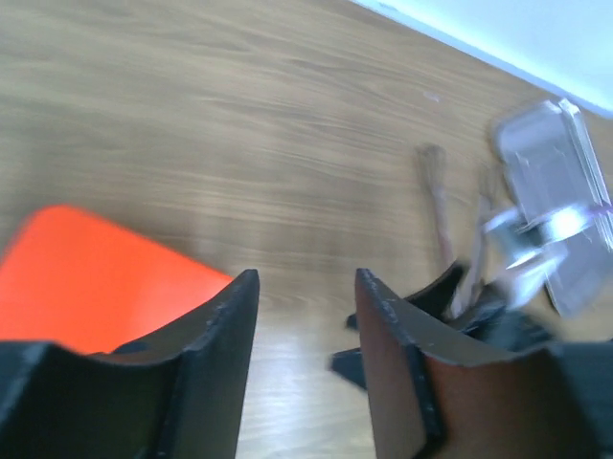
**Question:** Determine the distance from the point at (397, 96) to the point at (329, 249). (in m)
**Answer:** 0.238 m.

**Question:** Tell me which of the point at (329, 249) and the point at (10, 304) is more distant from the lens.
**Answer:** The point at (329, 249).

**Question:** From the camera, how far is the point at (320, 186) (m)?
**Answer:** 0.447 m.

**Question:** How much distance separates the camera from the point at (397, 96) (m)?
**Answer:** 0.512 m.

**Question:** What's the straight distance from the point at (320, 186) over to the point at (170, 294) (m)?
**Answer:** 0.218 m.

